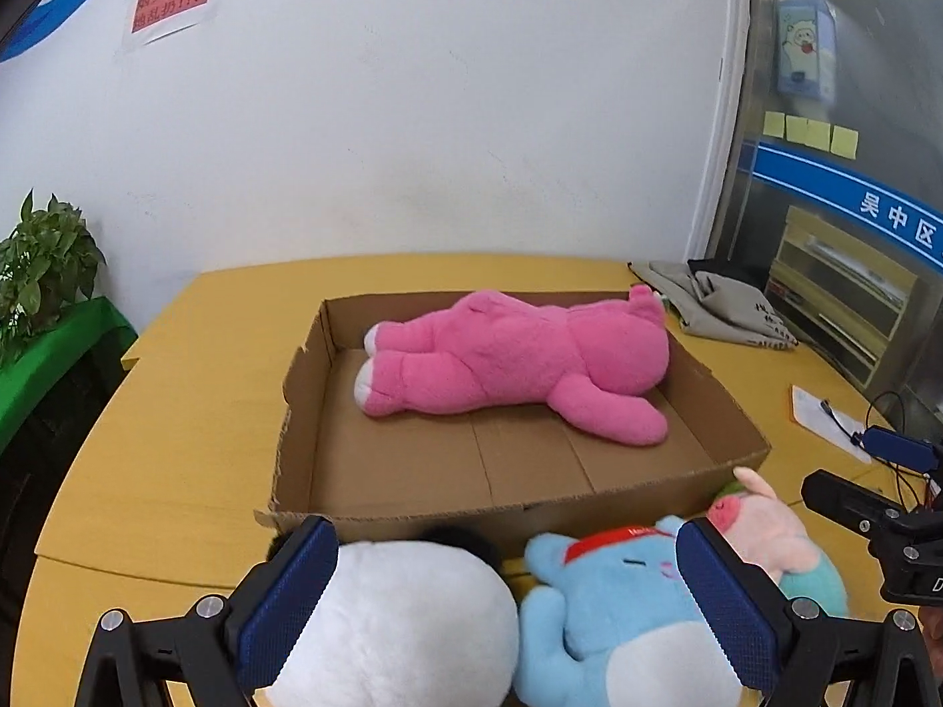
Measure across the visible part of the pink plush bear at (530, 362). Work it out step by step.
Actual size ≈ 34.3 cm
Opposite edges: (368, 358), (668, 366)
Apparent size = √((668 - 368)² + (366 - 358)²) = 300 px
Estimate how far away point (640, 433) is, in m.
0.43
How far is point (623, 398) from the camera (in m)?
0.44
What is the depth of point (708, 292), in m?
0.76
